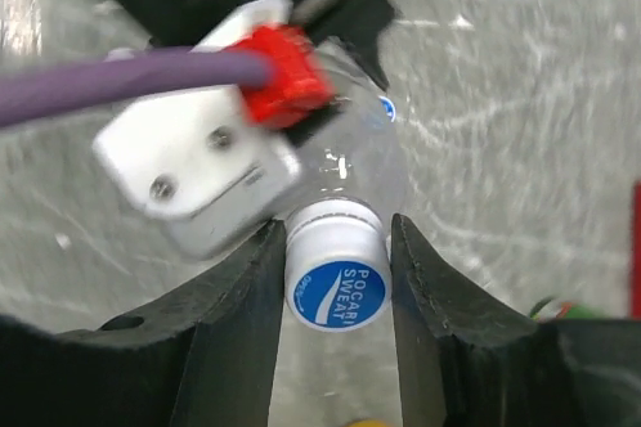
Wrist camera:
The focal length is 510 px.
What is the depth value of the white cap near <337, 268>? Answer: 12.9cm.
